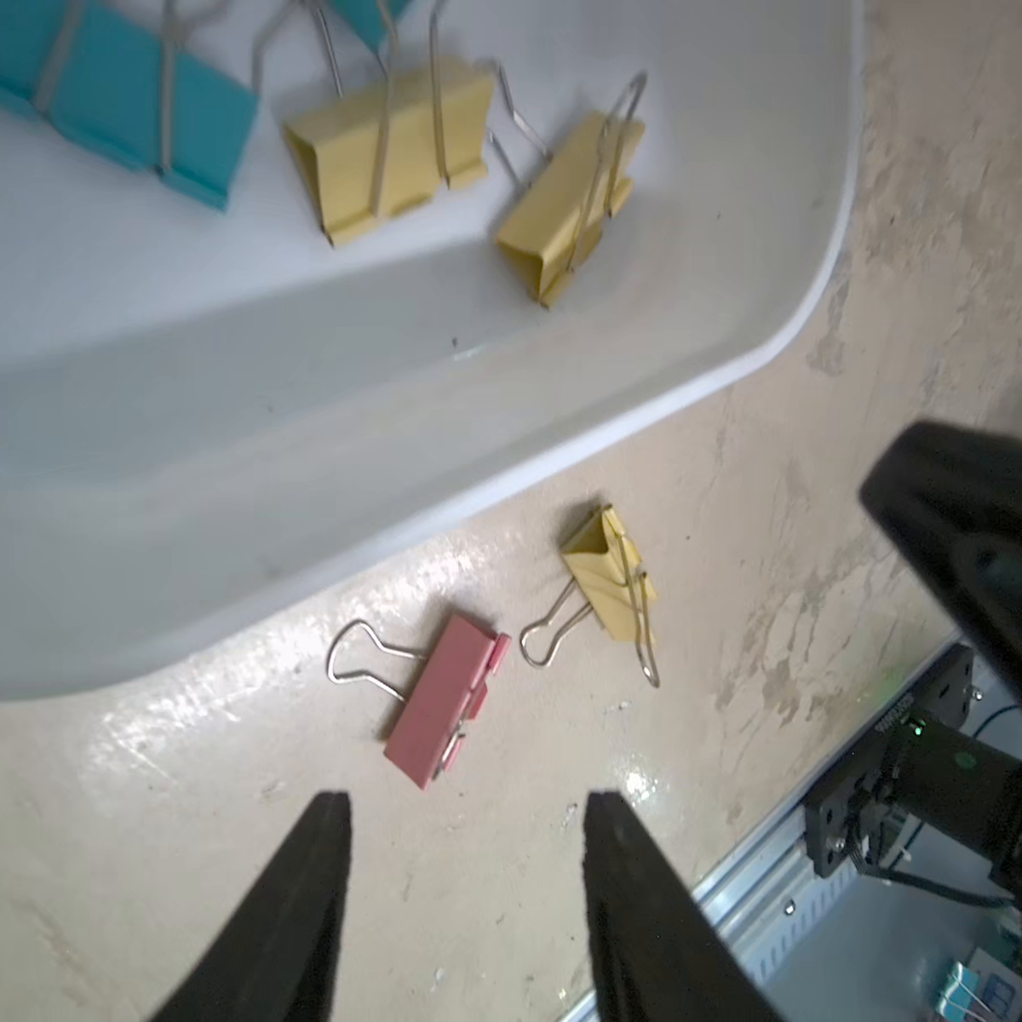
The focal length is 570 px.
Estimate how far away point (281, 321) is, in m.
0.142
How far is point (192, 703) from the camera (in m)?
0.158
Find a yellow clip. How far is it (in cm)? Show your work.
Location: (547, 236)
Edge pixels: (554, 158), (621, 209)
Span in the image = √((621 - 554)² + (209 - 158)²) = 84 px
Real span ≈ 2.5 cm
Depth = focal length × real span / span in the image = 570 × 2.5 / 84 = 17.0 cm
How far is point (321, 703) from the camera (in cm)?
17.9
